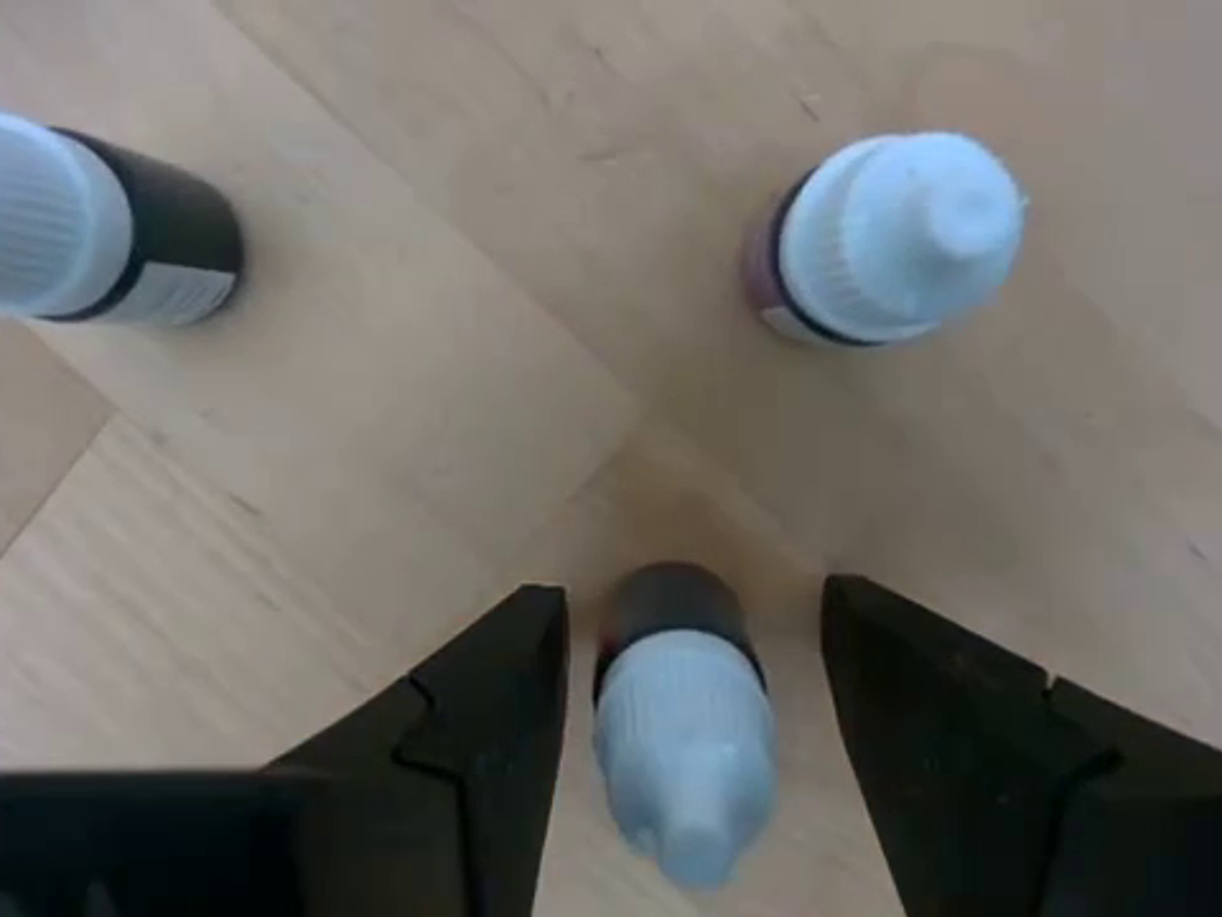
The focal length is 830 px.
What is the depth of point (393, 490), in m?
0.108
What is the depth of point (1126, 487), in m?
0.106
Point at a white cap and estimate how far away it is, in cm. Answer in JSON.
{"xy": [686, 722], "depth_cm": 7.0}
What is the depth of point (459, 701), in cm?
6.9
